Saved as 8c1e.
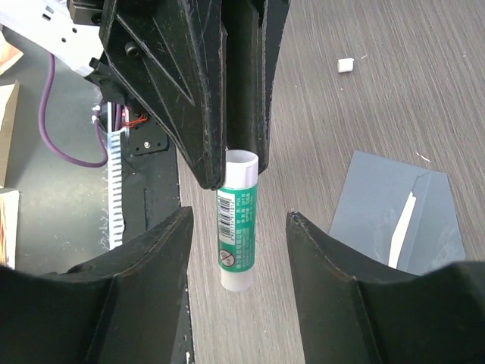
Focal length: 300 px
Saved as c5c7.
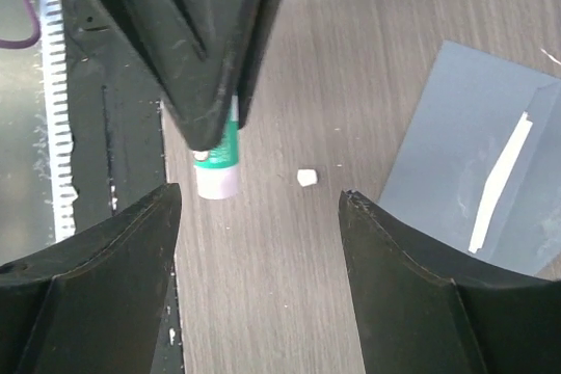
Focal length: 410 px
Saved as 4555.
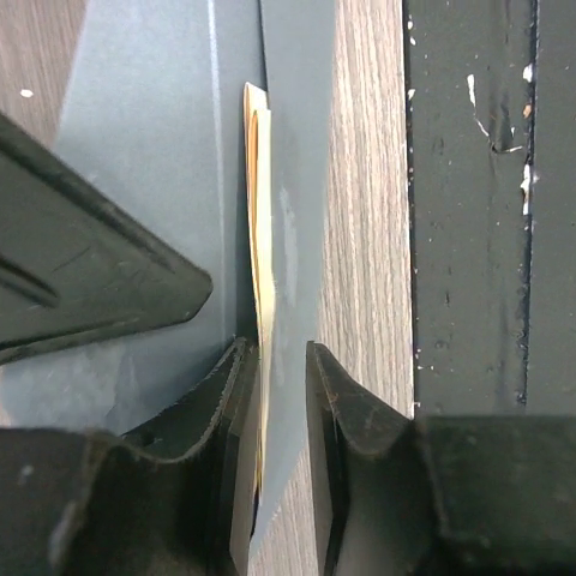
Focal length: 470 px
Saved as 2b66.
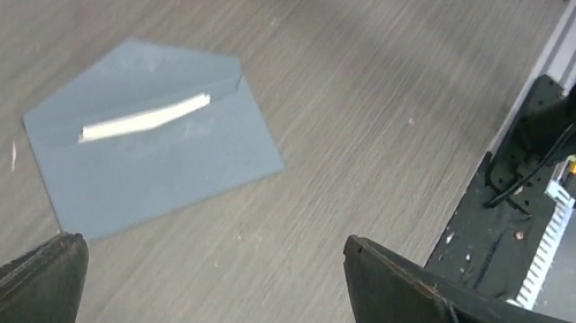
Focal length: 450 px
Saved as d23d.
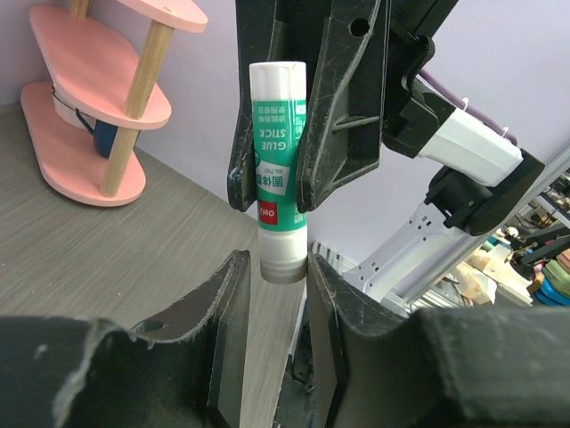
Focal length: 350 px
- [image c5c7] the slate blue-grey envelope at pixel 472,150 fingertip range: 29.3 cm.
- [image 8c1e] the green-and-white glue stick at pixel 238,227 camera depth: 13.9 cm.
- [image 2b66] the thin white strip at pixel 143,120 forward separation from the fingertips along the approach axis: 24.8 cm.
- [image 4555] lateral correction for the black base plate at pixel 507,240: Right.
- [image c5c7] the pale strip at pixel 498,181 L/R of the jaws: Right.
